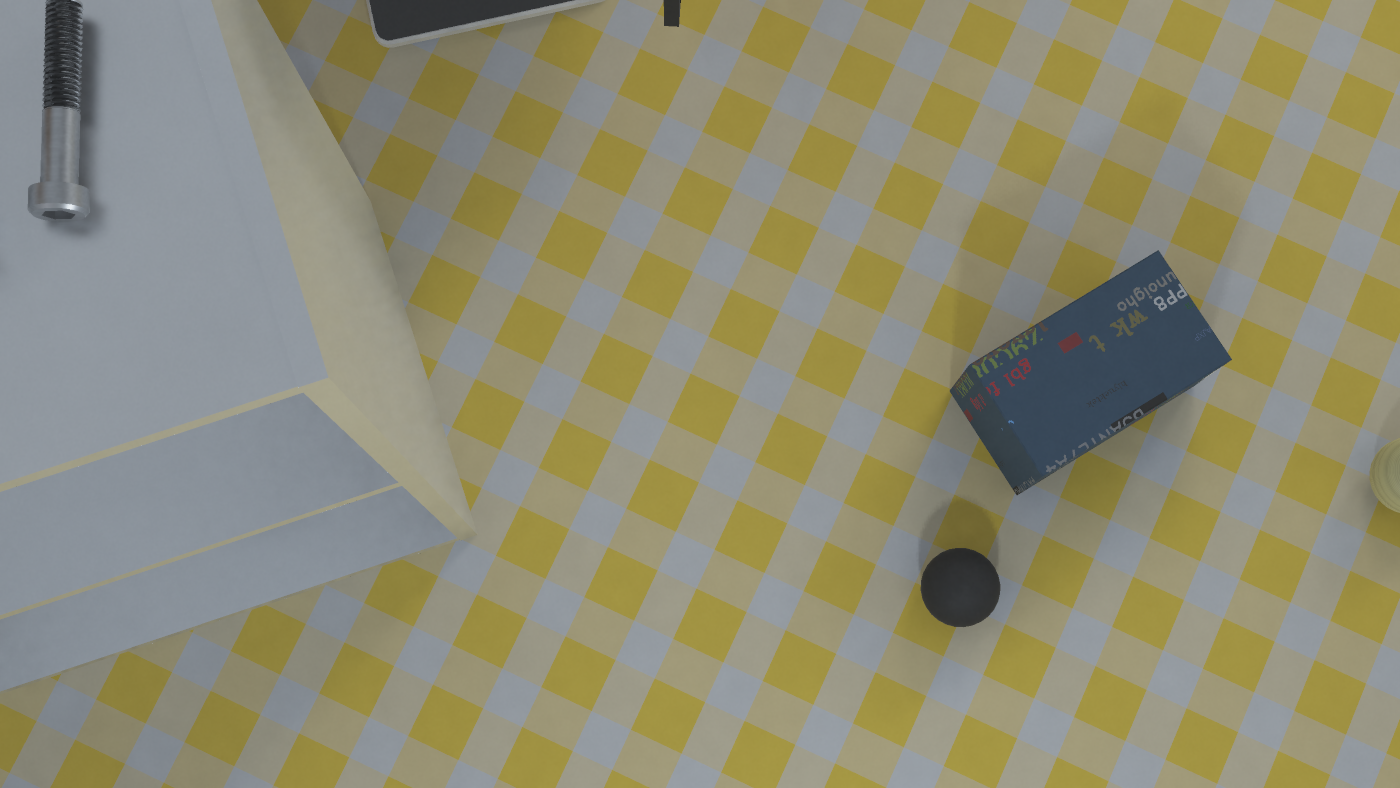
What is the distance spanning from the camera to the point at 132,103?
616 mm

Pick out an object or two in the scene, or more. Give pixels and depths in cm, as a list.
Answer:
- box (1088, 372): 98.7 cm

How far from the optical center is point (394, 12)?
109.1cm

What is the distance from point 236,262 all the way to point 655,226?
49.0 centimetres

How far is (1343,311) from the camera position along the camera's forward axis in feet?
3.52

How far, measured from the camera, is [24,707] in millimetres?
1024

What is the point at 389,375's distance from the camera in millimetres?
822

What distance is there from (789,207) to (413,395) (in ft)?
0.90

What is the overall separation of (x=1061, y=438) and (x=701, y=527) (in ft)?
0.67

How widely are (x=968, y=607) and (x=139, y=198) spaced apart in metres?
0.54

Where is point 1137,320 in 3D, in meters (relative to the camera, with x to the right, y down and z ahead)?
(0.231, -0.039, 0.992)

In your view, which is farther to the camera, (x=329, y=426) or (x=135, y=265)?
(x=329, y=426)

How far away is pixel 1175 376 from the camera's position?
0.99 metres

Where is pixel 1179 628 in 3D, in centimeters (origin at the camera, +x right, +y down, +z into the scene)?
(26.5, 12.9, 103.9)

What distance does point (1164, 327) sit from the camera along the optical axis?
39.04 inches

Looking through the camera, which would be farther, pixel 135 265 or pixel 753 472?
pixel 753 472

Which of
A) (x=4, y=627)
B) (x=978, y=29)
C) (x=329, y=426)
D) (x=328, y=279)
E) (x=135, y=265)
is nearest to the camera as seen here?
(x=135, y=265)

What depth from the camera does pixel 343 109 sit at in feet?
3.57
